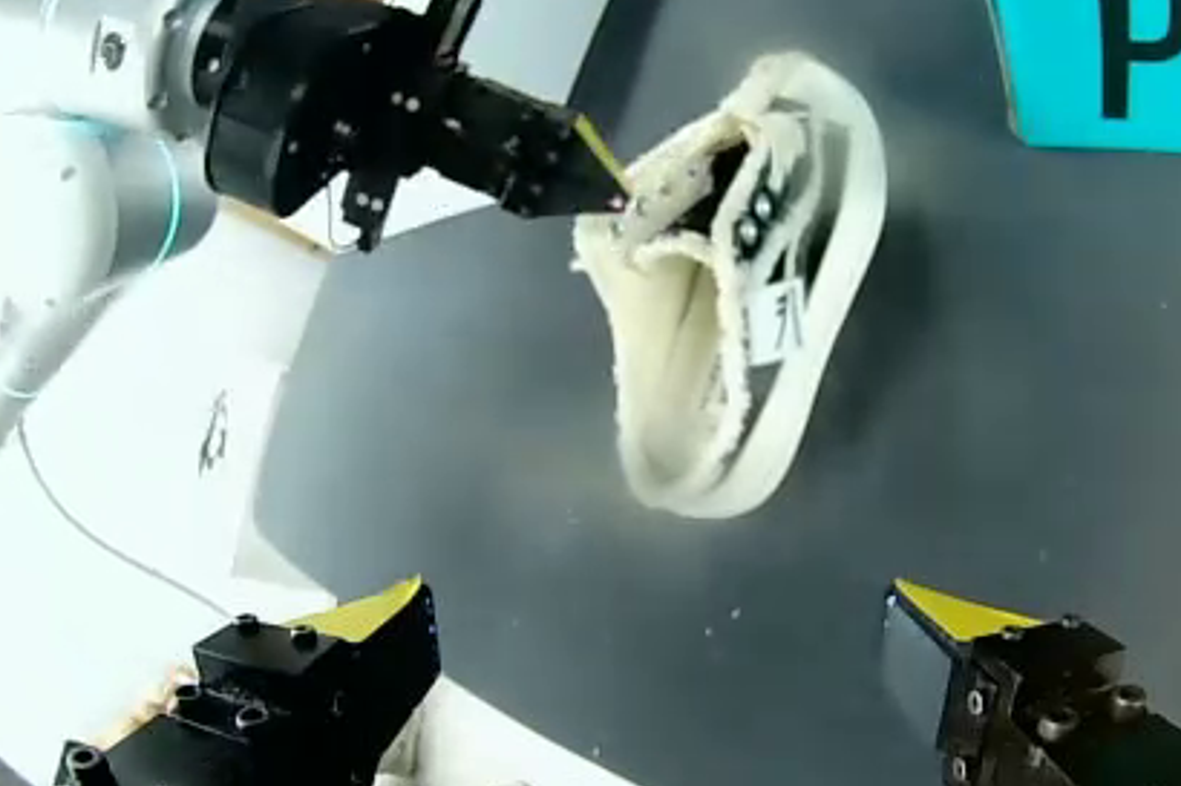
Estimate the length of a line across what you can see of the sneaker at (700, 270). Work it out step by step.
Actual span ≈ 13.5 cm
Edges: (577, 222), (840, 325)
Span in the image = sqrt((840 - 577)^2 + (325 - 222)^2) = 282 px
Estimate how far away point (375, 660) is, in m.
0.082
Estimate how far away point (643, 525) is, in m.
0.325
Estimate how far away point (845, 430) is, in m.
0.283
